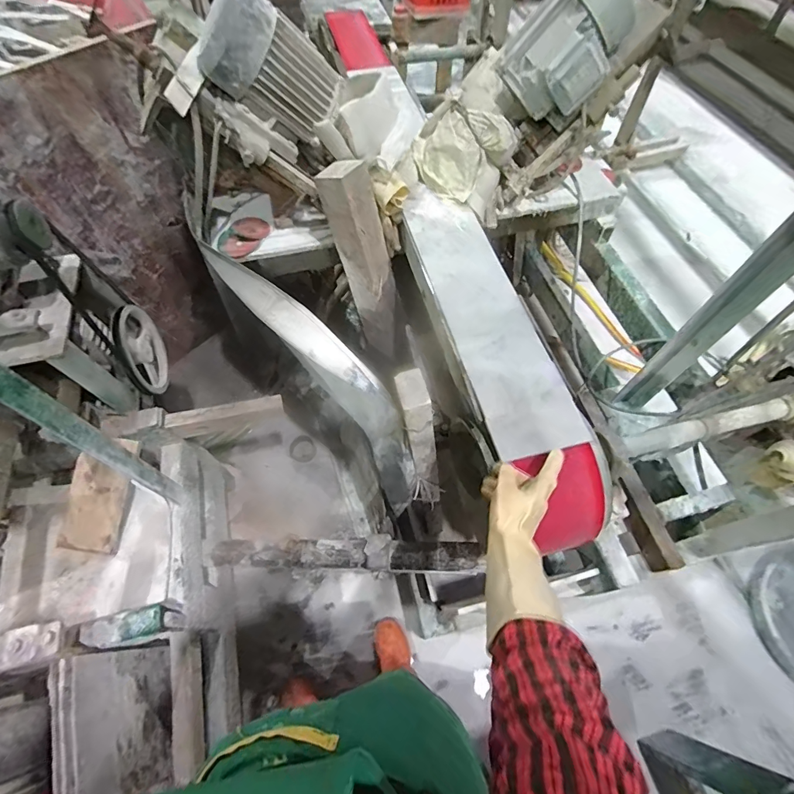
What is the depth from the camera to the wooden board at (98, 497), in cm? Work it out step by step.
Opposite edges: (120, 439), (92, 553)
Physical size across the line of sight: about 25.6 cm
Size in pixels = sqrt((120 - 92)^2 + (553 - 439)^2) = 117 px
Focal length: about 400 px
Distance from the camera = focal length * physical size / size in pixels = 400 * 25.6 / 117 = 87.5 cm
